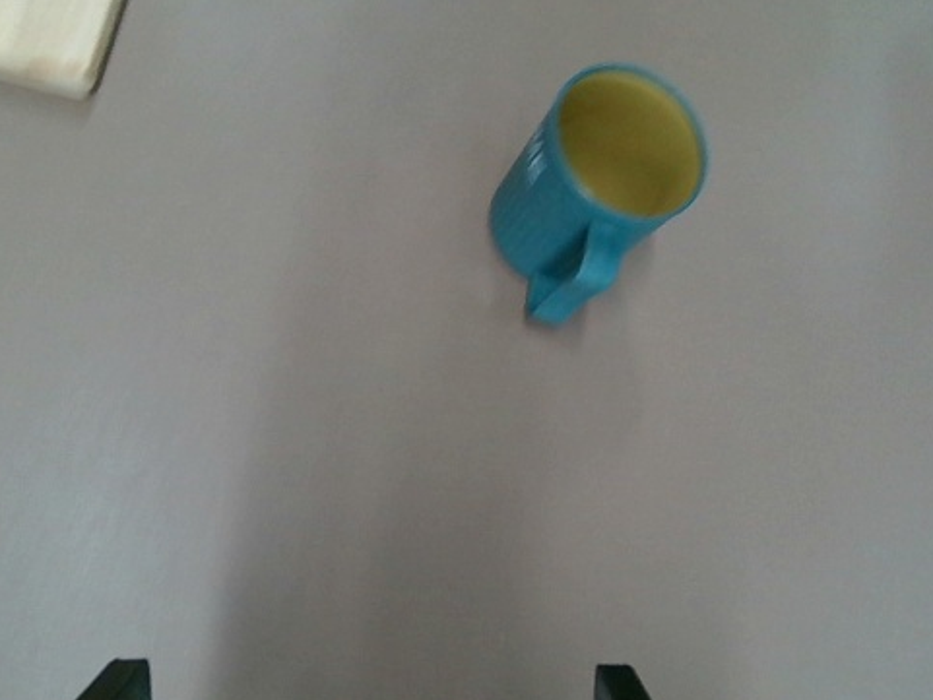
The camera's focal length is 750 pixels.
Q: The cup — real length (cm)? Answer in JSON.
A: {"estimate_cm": 11.5}
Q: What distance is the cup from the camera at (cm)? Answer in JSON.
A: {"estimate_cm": 38.6}
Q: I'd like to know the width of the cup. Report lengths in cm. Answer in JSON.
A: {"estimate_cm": 6.9}
